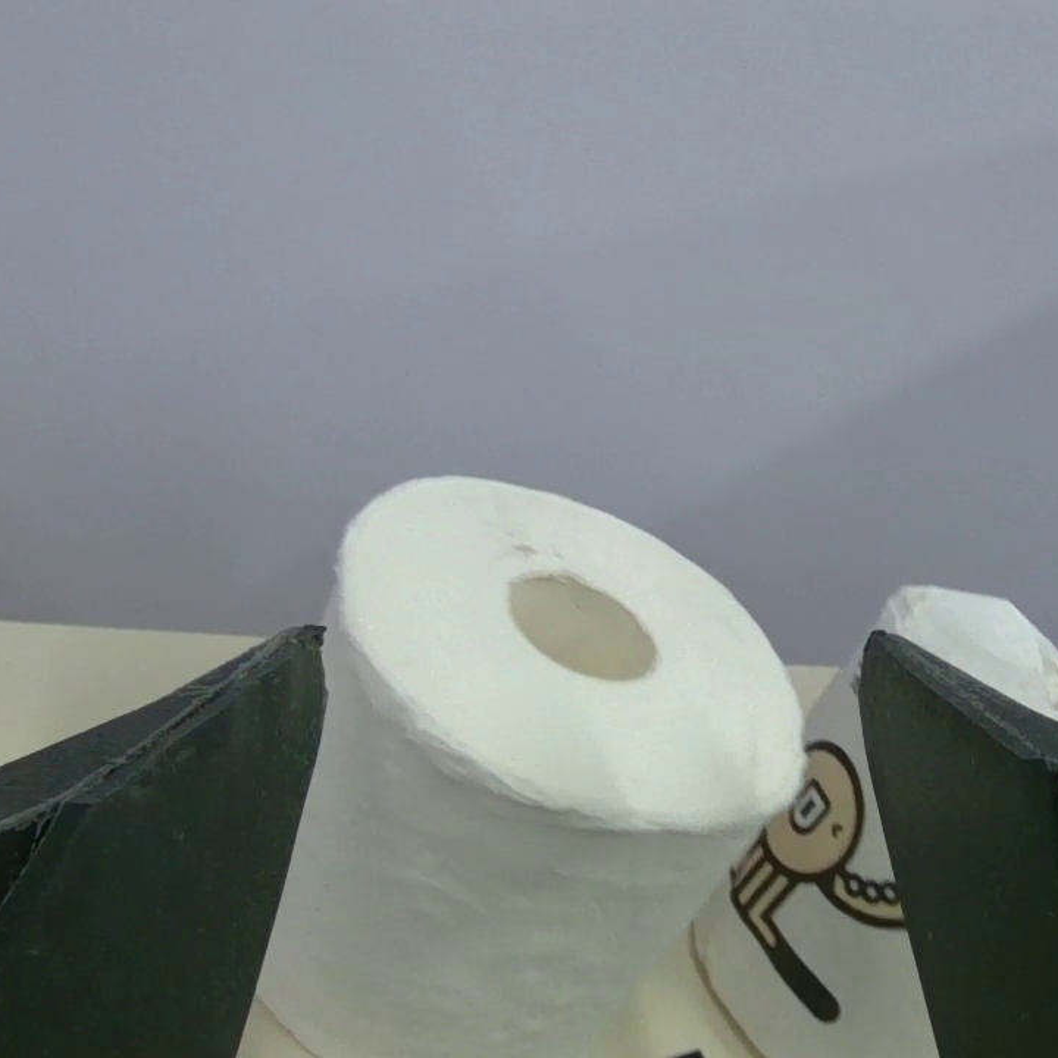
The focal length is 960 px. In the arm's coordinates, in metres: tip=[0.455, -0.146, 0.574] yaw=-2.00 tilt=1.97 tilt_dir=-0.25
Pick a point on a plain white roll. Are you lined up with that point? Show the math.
Plain white roll: at (559, 766)
Going straight down, the gripper lands at: (511, 814)
Error right in the picture ≈ 0.007 m
Error up in the picture ≈ 0.012 m
Picture right, in the arm's axes = (cos(yaw), sin(yaw)) = (cos(-2.00), sin(-2.00)) = (-0.416, -0.909)
Picture up, in the arm's axes = (-sin(yaw), cos(yaw)) = (0.909, -0.416)
Move = error right × picture right + error up × picture up = 0.007 × (-0.416, -0.909) + 0.012 × (0.909, -0.416) = (0.008, -0.011) m
New position = tip + move = (0.455, -0.146) + (0.008, -0.011) = (0.463, -0.157) m
Distance to move = √(0.008² + (-0.011)²) = 0.014 m
Lined up (within 0.02 m)? 0.014 < 0.02, so yes
